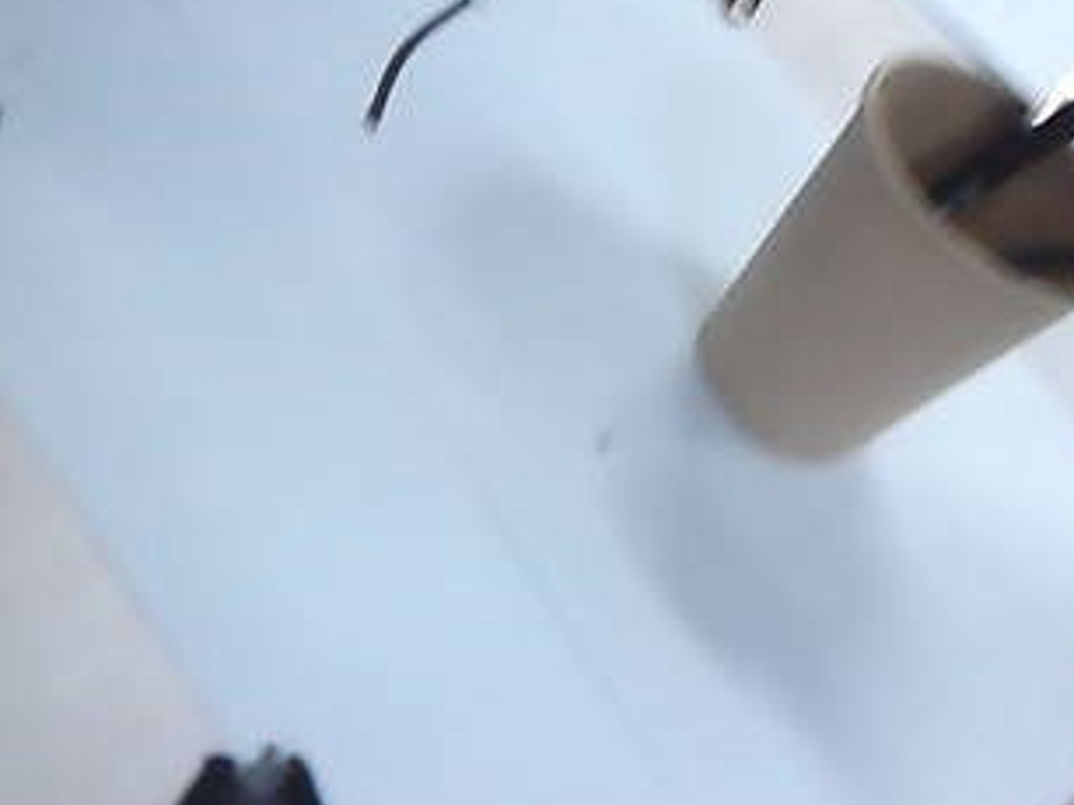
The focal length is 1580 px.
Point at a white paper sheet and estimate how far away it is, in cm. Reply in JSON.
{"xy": [610, 670], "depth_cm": 35.6}
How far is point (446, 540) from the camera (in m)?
0.36
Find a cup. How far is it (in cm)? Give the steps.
Position in the image: (872, 302)
Opposite edges: (793, 203), (1005, 351)
Size in pixels = √((1005 - 793)² + (351 - 203)²) = 259 px
Physical size ≈ 6.0 cm
Distance = focal length · physical size / size in pixels = 1580 · 6.0 / 259 = 36.6 cm
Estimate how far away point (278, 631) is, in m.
0.33
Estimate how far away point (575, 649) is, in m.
0.36
